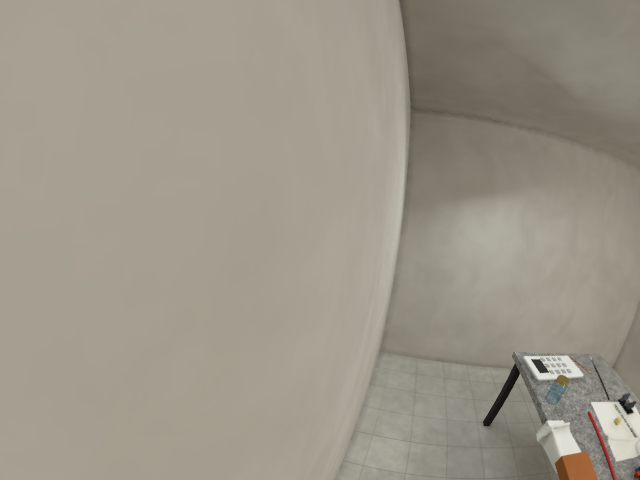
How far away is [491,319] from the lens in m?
2.17

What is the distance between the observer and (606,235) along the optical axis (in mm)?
1521

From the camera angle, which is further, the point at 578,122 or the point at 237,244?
the point at 578,122

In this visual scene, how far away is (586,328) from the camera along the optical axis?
170.1 centimetres

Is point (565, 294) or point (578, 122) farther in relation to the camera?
point (565, 294)

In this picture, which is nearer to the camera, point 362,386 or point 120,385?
point 120,385

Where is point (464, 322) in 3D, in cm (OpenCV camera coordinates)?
(151.1, 86.2, 228.7)

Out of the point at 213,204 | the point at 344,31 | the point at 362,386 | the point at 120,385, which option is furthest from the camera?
the point at 362,386

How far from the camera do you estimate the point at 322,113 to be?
0.16m

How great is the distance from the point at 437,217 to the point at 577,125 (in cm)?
168.8

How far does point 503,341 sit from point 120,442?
123.11 inches

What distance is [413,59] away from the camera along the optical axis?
124.1 centimetres

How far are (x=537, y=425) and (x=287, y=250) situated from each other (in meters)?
2.78

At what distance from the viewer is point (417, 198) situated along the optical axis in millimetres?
2295

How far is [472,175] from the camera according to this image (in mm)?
2067

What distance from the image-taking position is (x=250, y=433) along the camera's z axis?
12.4cm

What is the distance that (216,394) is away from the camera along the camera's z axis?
0.307ft

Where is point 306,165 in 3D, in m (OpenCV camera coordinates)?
(-0.008, -0.046, 0.153)

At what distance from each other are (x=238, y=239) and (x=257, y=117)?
0.05 m

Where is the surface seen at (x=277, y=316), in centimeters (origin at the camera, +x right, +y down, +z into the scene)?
(-2.5, 4.5, 14.4)

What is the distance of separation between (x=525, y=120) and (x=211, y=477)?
108.43 inches

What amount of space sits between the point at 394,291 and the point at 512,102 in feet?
6.86

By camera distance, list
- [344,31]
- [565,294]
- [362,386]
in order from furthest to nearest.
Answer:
[565,294]
[362,386]
[344,31]
